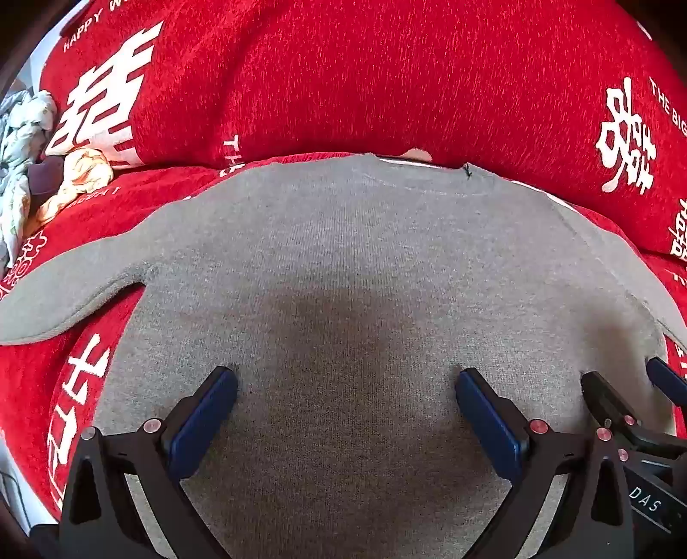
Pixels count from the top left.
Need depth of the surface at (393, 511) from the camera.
7.5 cm
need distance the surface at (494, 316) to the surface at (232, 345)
13.9 cm
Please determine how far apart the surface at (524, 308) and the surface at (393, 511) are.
13.1 cm
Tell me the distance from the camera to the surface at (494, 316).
13.1 cm
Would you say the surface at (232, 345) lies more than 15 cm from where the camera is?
no
